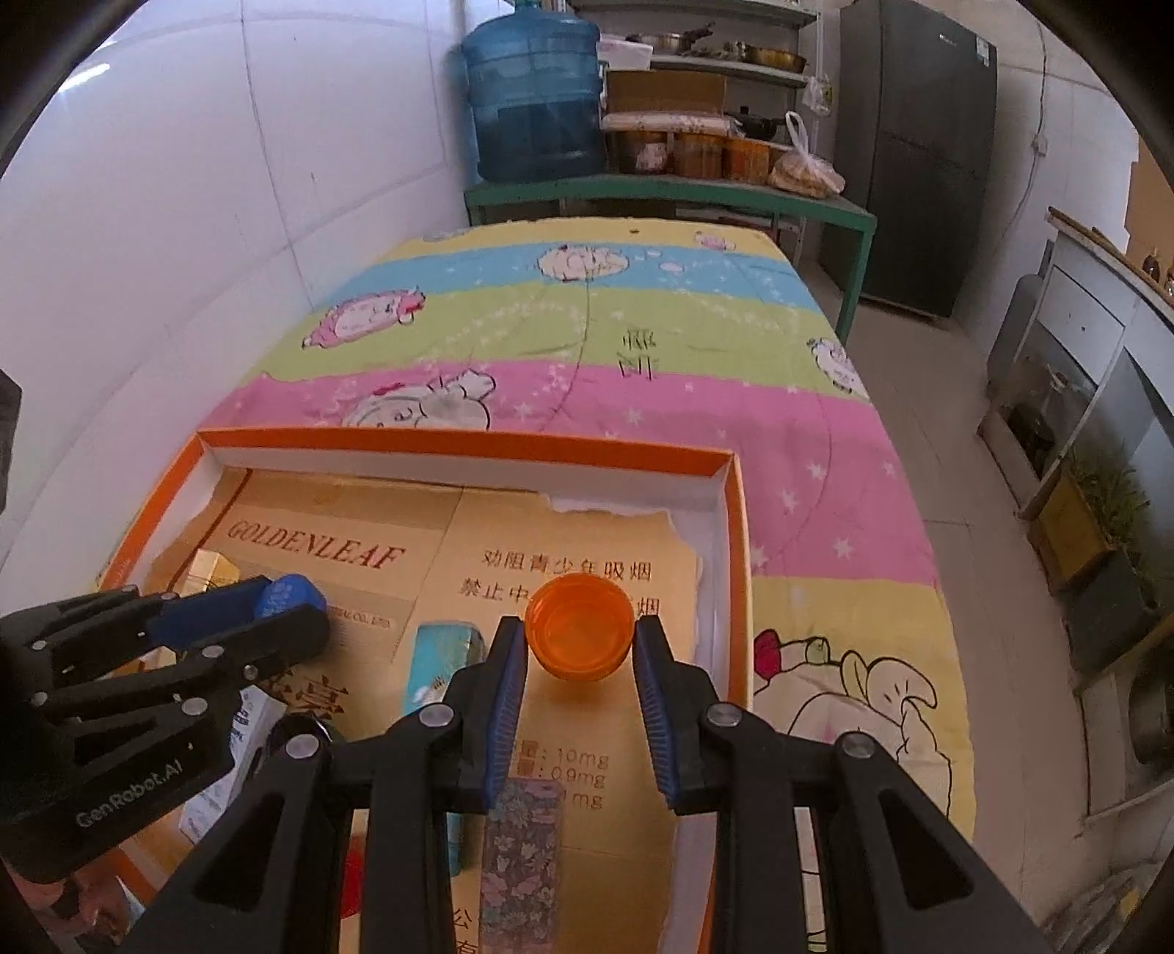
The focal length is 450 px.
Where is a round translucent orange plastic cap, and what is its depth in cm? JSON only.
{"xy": [580, 635], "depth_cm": 12.4}
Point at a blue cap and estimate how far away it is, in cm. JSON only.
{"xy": [290, 596], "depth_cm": 13.8}
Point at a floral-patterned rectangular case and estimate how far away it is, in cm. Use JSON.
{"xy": [523, 859], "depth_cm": 9.0}
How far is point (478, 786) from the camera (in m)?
0.066
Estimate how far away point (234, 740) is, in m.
0.109
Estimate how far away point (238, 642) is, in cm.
10.1
